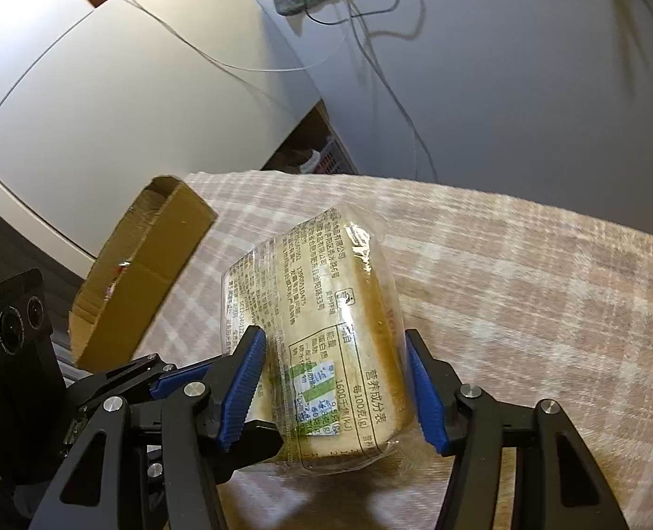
What is the direct line distance between the cardboard box near column 139, row 287 and the point at column 276, row 409 in cm? Reply in plain English. Straight-line distance, the cardboard box near column 139, row 287 to the point at column 276, row 409: 23.9 centimeters.
How far away does the cardboard box near column 139, row 287 sit from the point where this was shot in cm? Reply in plain English. The distance from the camera to the cardboard box near column 139, row 287 comes out to 26.3 centimeters.
Please report the distance between the lens and the point at column 168, row 236. (Unit: cm) Reply in plain English. The camera is separated from the point at column 168, row 236 by 27.8 centimeters.
Of the point at column 276, row 409 and the point at column 105, row 233, which lies nearer to the camera? Reply in plain English. From the camera's viewpoint, the closer of the point at column 276, row 409 and the point at column 105, row 233 is the point at column 276, row 409.
Give the depth of the point at column 180, row 360 relative to the camera. (Unit: cm) Reply in plain English. Relative to the camera, the point at column 180, row 360 sits at a depth of 23.2 centimeters.
Range to the point at column 204, row 379 in cm? Reply in plain English. By my estimate, the point at column 204, row 379 is 8.5 centimeters from the camera.
